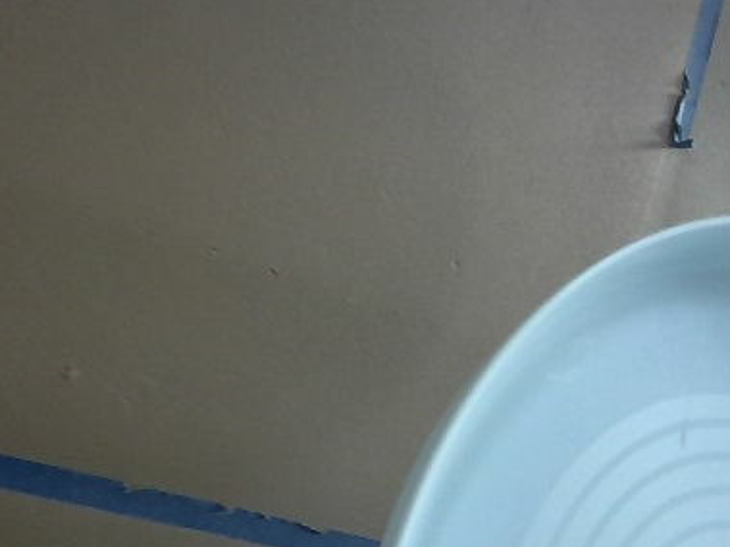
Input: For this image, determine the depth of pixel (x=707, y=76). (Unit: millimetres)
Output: It's roughly 374 mm from the lens.
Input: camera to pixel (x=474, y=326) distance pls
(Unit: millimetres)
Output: I'd say 327 mm.
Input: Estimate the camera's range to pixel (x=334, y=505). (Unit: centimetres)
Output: 30.4 cm from the camera.
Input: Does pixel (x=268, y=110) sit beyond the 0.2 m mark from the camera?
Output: yes
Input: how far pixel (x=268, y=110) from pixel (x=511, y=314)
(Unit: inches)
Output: That's roughly 4.5 in.
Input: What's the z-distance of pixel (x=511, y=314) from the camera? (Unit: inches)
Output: I'd say 13.1 in.
